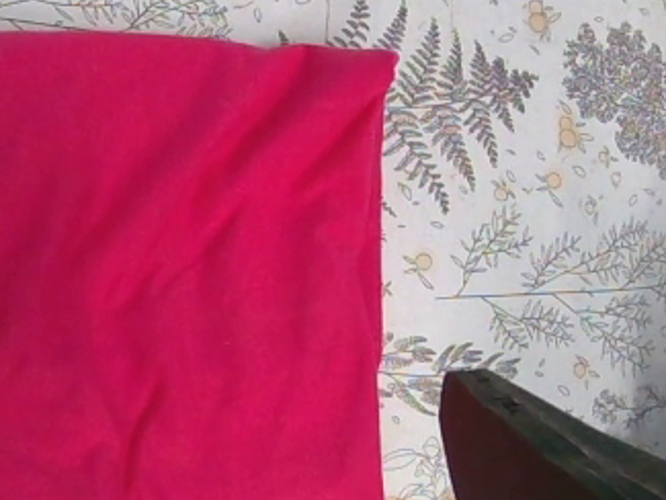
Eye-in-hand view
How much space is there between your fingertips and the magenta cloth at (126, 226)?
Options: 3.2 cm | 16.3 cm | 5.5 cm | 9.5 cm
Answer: 16.3 cm
